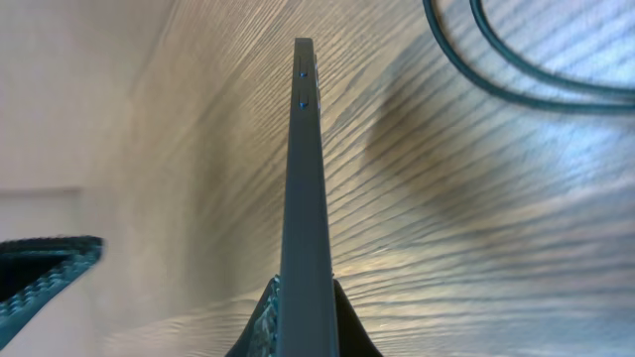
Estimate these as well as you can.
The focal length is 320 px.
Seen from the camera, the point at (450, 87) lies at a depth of 18.4 centimetres.
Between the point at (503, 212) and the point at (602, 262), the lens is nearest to the point at (602, 262).
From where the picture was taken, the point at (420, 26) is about 19.4 centimetres away.
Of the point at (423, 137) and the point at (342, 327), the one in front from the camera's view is the point at (342, 327).
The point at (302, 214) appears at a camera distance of 7.6 centimetres.
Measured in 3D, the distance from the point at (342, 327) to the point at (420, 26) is 18.8 centimetres.
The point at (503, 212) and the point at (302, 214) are 13.9 centimetres apart.
